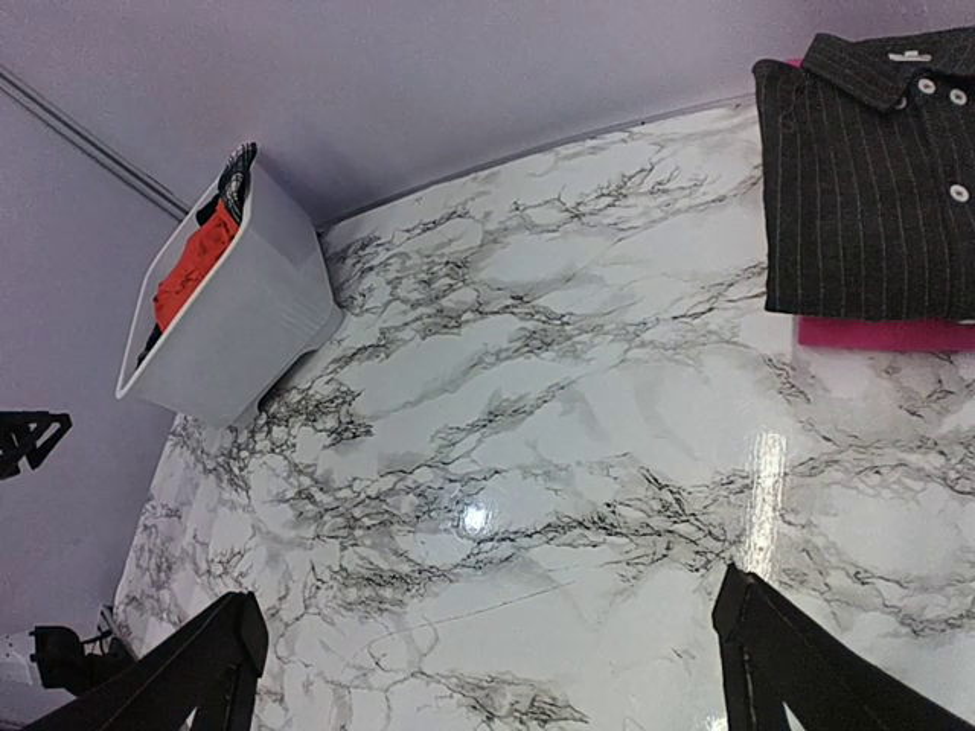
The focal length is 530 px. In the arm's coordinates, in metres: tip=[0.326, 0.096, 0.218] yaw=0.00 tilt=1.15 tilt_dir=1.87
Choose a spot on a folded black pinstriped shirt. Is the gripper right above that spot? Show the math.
Folded black pinstriped shirt: at (876, 183)
Where the gripper would land: (695, 643)
Offset right in the image ≈ 0.173 m
Offset up in the image ≈ 0.189 m
Image right, in the arm's axes = (cos(yaw), sin(yaw)) = (cos(0.00), sin(0.00)) = (1.000, 0.000)
Image up, in the arm's axes = (-sin(yaw), cos(yaw)) = (0.000, 1.000)
Move = offset right × image right + offset up × image up = 0.173 × (1.000, 0.000) + 0.189 × (0.000, 1.000) = (0.173, 0.189) m
New position = tip + move = (0.326, 0.096) + (0.173, 0.189) = (0.499, 0.285) m
Length of the move = √(0.173² + 0.189²) = 0.256 m
Lined up (within 0.02 m)? 0.256 ≥ 0.02, so no
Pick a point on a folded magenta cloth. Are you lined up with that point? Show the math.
Folded magenta cloth: at (884, 334)
Where the gripper would land: (695, 643)
Offset right in the image ≈ 0.147 m
Offset up in the image ≈ 0.129 m
Image right, in the arm's axes = (cos(yaw), sin(yaw)) = (cos(0.00), sin(0.00)) = (1.000, 0.000)
Image up, in the arm's axes = (-sin(yaw), cos(yaw)) = (0.000, 1.000)
Move = offset right × image right + offset up × image up = 0.147 × (1.000, 0.000) + 0.129 × (0.000, 1.000) = (0.147, 0.129) m
New position = tip + move = (0.326, 0.096) + (0.147, 0.129) = (0.473, 0.225) m
Length of the move = √(0.147² + 0.129²) = 0.196 m
Lined up (within 0.02 m)? 0.196 ≥ 0.02, so no
